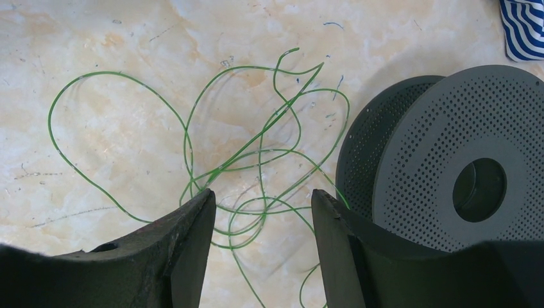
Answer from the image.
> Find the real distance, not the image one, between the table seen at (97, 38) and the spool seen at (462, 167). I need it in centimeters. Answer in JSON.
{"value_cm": 30.0}
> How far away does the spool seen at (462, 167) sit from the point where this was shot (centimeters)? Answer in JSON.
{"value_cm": 21.8}
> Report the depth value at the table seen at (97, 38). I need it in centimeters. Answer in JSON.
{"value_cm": 20.8}
